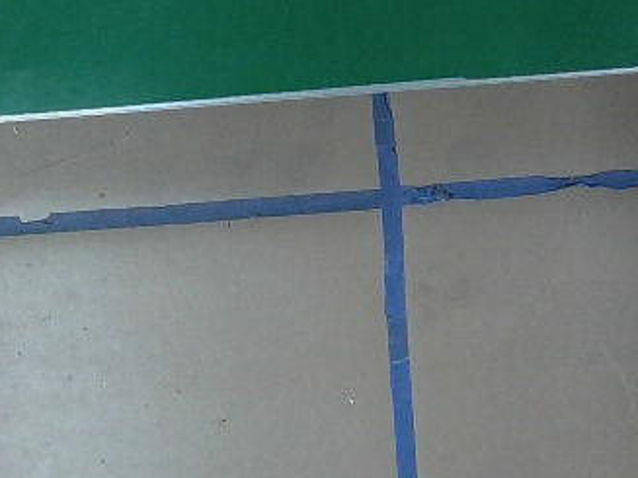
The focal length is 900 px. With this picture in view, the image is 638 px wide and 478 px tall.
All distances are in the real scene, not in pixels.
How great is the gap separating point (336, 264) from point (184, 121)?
10.7 centimetres

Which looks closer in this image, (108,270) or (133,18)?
(133,18)

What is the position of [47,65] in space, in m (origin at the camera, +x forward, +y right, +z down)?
(0.382, -0.117, -0.075)

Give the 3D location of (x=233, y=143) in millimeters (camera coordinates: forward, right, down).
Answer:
(459, -44, -49)

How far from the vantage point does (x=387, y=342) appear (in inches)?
18.53

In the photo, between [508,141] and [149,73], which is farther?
[508,141]

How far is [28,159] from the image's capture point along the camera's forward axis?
0.459 metres

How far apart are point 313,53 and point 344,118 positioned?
8.0 cm

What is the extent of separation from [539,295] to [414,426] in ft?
0.307

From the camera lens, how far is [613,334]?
1.548ft

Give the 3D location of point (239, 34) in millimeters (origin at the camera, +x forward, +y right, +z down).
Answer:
(382, -34, -87)

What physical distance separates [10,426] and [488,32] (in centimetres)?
31.3

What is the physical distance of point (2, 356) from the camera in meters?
0.469

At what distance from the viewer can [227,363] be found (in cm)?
47.0

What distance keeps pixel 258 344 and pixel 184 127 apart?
0.389 feet

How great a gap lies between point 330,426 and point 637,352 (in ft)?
0.531

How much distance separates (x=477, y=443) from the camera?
47.7 centimetres

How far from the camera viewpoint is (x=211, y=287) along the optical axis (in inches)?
18.37

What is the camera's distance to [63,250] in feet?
1.521

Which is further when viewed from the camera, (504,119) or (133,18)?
(504,119)

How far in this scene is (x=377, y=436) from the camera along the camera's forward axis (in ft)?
1.560
